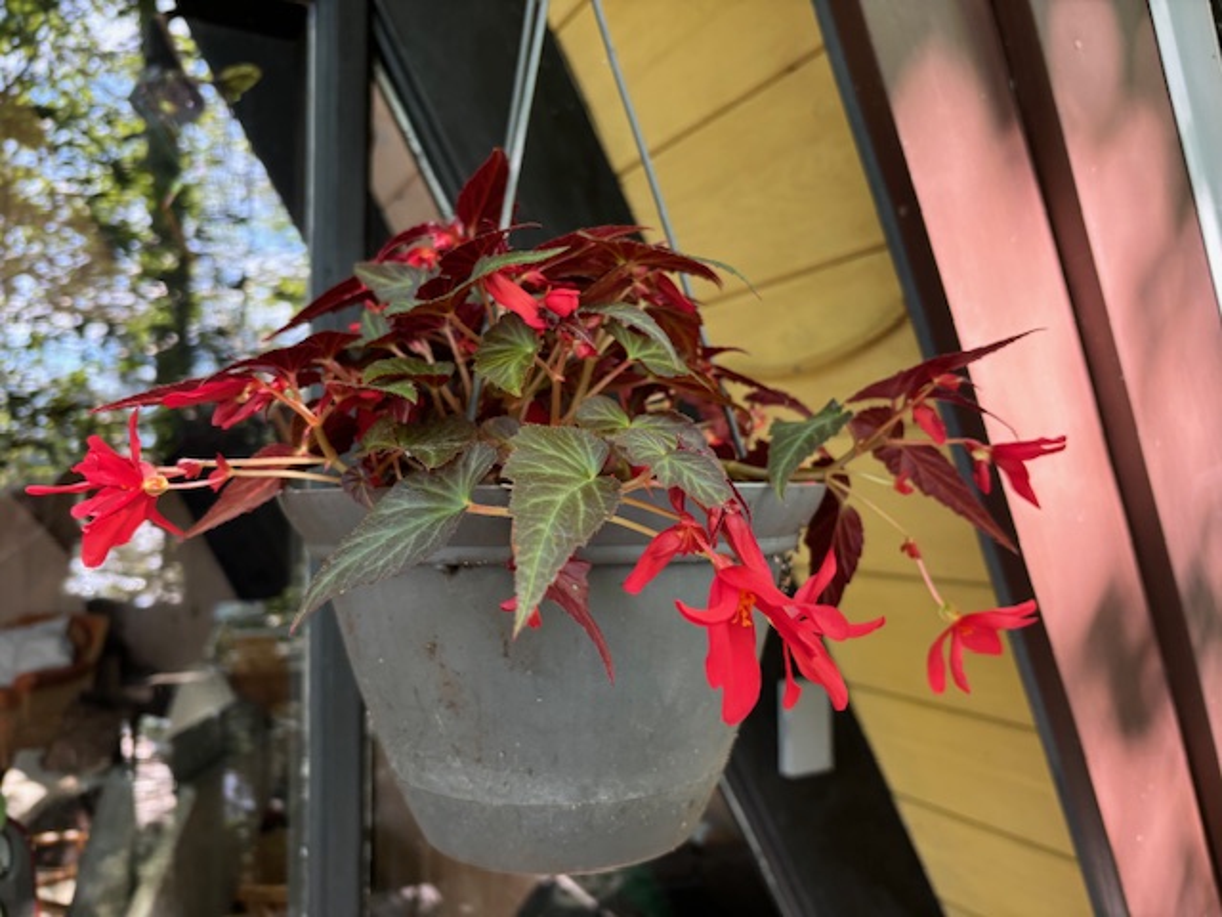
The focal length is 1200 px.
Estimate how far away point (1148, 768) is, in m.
0.908
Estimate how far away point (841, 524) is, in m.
0.703
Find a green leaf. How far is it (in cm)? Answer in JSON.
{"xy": [554, 505], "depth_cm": 49.5}
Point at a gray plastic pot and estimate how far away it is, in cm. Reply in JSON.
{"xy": [539, 692], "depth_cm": 61.2}
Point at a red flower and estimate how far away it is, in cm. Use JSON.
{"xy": [781, 616], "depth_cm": 48.4}
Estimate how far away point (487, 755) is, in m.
0.627
